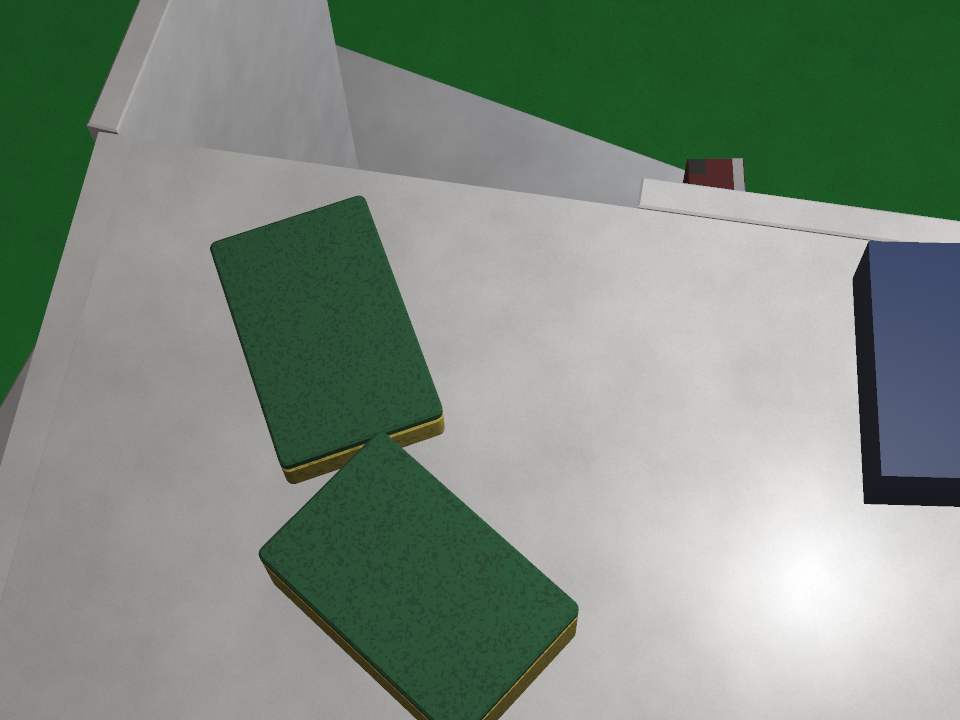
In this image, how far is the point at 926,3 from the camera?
2.36 metres

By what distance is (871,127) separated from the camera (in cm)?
228.9

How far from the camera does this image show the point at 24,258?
2.24m

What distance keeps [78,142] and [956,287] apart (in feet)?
6.11

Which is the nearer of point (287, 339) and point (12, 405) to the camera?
point (287, 339)

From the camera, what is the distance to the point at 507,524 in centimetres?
62.7

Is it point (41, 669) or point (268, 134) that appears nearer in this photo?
point (41, 669)

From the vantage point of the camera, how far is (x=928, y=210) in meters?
2.24

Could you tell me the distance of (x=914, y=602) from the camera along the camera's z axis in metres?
0.61

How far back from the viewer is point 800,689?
1.969 ft

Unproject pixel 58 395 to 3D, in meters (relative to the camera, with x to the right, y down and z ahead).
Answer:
(-0.165, 0.014, 0.650)

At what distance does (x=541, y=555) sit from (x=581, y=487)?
3.1cm

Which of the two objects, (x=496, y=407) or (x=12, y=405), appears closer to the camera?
(x=496, y=407)

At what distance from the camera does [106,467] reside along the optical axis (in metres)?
0.64

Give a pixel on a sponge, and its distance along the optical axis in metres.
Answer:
(326, 337), 0.631 metres

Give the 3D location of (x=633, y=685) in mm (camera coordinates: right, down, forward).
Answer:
(56, 118, 602)

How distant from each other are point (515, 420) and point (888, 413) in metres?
0.14

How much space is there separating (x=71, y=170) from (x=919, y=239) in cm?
179.9
